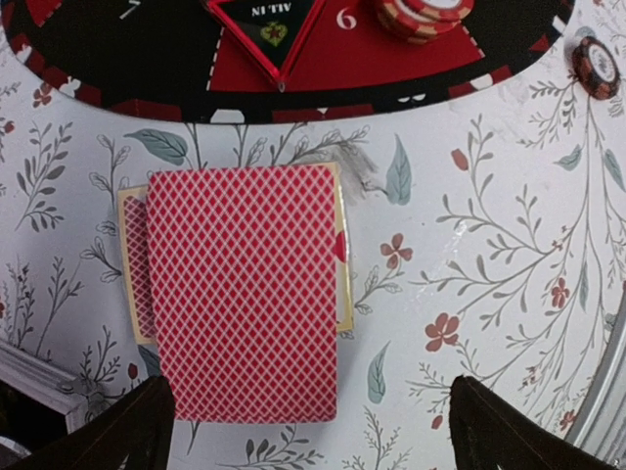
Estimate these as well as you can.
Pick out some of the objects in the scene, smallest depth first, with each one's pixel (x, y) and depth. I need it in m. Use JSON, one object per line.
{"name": "red playing card", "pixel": [243, 267], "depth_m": 0.105}
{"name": "red playing card", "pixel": [133, 221], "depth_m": 0.120}
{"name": "red triangular all-in button", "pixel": [274, 32], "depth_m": 0.136}
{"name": "black red game mat", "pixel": [168, 60], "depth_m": 0.137}

